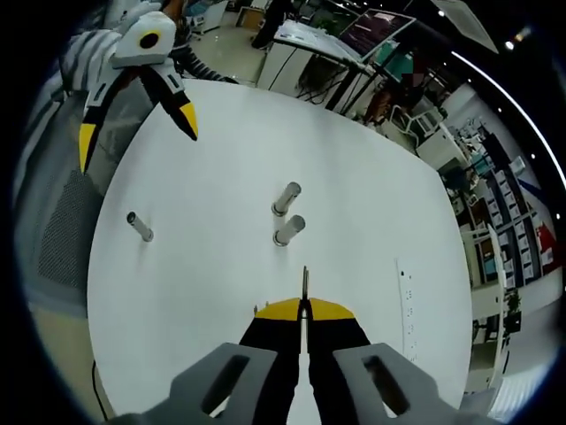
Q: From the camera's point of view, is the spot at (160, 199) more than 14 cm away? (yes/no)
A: Yes.
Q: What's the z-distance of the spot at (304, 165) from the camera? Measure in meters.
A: 0.361 m.
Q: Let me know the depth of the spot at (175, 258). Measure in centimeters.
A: About 20.5 cm from the camera.
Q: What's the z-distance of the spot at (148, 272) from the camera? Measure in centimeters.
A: 18.1 cm from the camera.
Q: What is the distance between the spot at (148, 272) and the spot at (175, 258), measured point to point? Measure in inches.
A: The distance is about 1.8 in.
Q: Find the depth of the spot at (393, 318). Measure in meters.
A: Roughly 0.300 m from the viewpoint.
